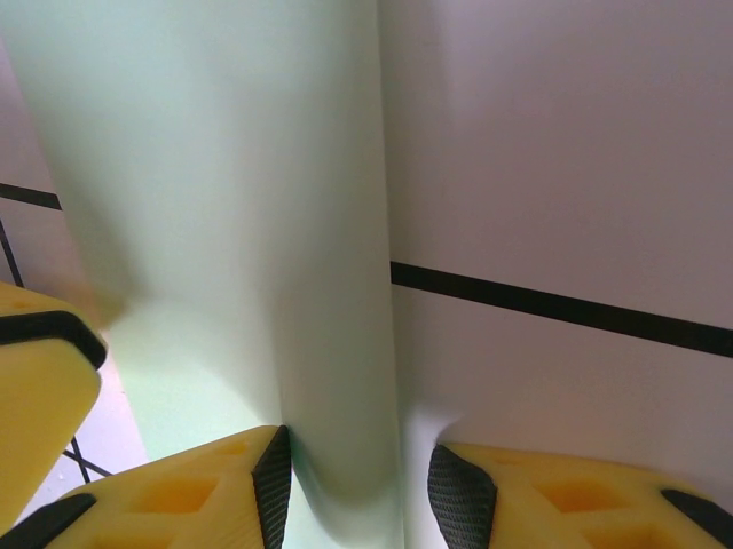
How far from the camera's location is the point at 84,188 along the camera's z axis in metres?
0.087

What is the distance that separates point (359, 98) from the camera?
0.181 feet

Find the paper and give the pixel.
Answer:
(230, 172)

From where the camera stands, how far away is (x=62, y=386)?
92 millimetres

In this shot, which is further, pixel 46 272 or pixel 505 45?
pixel 46 272

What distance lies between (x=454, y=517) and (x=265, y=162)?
6.4cm

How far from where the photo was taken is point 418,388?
0.227ft

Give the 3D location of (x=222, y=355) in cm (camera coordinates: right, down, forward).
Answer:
(-2.9, 1.5, 9.0)

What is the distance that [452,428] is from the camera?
0.072 meters

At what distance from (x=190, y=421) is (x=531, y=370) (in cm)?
8.2

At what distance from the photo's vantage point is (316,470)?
0.090 meters

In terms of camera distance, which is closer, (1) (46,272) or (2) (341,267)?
(2) (341,267)

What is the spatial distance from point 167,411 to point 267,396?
0.038m

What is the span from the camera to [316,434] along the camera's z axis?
84 millimetres

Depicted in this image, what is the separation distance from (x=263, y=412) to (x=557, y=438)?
0.181ft

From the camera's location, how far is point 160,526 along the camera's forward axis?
5.8 centimetres

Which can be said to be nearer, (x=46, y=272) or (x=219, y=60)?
(x=219, y=60)

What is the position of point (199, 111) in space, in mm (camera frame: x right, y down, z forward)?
(-25, -25, 67)
